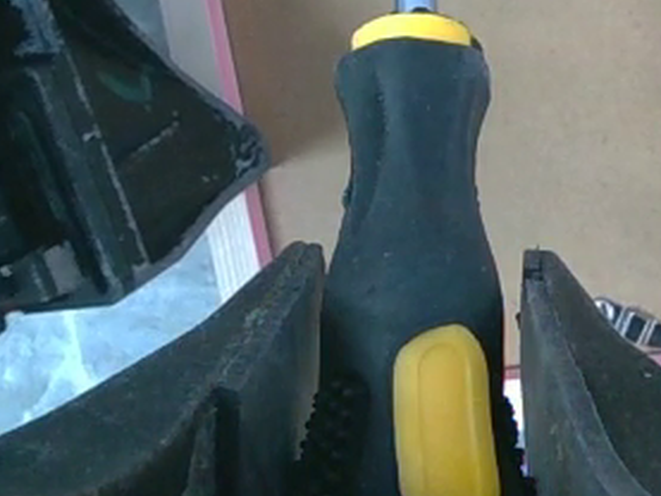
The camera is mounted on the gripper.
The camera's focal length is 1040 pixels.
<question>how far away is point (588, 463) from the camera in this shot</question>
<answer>approximately 0.073 m</answer>
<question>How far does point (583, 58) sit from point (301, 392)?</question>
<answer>approximately 0.163 m</answer>
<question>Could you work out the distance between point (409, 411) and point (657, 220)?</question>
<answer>approximately 0.172 m</answer>
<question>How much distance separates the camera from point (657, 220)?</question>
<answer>approximately 0.260 m</answer>
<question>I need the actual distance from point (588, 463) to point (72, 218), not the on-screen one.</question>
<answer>approximately 0.158 m</answer>
